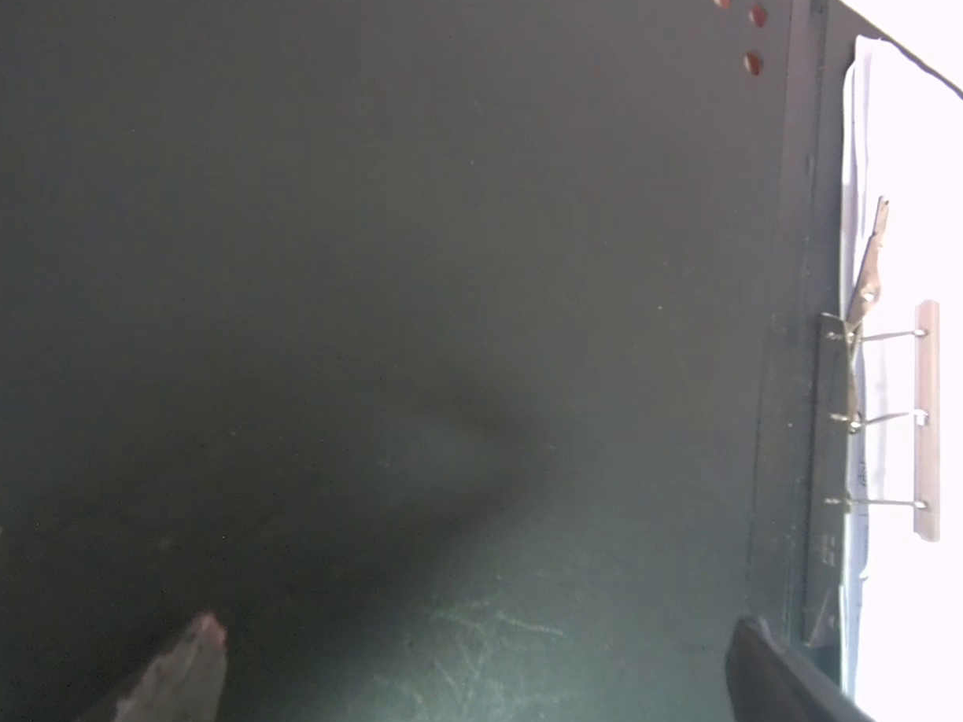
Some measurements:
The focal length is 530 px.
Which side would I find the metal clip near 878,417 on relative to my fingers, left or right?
The metal clip near 878,417? right.

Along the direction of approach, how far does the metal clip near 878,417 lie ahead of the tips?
Looks like 7.5cm.

